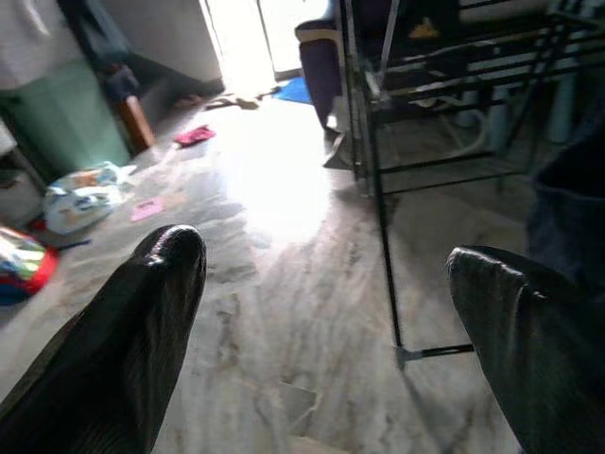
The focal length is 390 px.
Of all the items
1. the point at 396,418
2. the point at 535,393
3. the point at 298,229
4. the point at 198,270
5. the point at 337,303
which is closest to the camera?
the point at 535,393

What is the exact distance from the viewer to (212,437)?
0.800 m

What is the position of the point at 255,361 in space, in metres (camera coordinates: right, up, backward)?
(-0.122, -0.323, -0.916)

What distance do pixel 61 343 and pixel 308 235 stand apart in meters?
1.175

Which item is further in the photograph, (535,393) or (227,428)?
(227,428)

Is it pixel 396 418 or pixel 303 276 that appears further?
pixel 303 276

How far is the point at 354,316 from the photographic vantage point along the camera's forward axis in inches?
37.87

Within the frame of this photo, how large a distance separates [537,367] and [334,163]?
1448 mm

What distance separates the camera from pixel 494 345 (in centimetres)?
8.2

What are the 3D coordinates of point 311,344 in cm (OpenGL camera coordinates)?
(1.1, -28.4, -92.3)

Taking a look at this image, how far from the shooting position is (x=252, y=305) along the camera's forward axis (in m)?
1.052

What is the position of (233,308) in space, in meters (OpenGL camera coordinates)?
(-0.202, -0.227, -1.056)

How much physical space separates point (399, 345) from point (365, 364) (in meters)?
0.098

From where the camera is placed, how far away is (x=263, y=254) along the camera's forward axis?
3.951 ft

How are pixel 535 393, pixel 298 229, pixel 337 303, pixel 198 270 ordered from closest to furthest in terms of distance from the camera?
pixel 535 393 < pixel 198 270 < pixel 337 303 < pixel 298 229

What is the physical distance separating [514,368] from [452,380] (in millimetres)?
822

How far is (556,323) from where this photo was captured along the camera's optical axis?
6.4 centimetres

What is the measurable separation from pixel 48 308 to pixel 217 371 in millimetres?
664

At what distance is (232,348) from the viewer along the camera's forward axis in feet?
3.140

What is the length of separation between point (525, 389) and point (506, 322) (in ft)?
0.041

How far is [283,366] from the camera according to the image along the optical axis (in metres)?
0.892

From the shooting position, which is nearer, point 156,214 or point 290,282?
point 290,282

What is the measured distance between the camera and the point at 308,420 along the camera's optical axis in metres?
0.792
